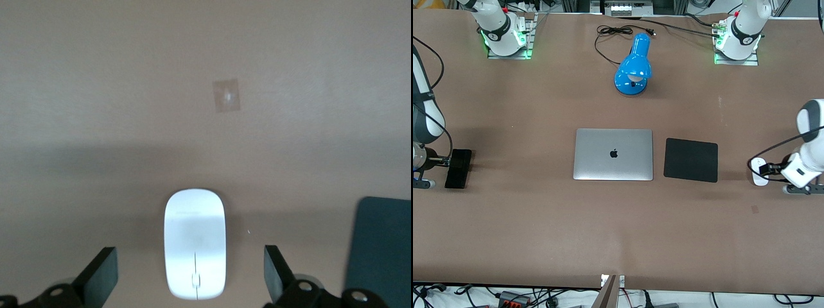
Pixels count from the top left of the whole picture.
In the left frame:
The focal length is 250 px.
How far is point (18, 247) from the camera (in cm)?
25.4
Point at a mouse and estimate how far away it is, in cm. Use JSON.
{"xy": [195, 243], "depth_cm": 23.5}
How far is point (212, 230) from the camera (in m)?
0.234
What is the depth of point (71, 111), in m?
0.240
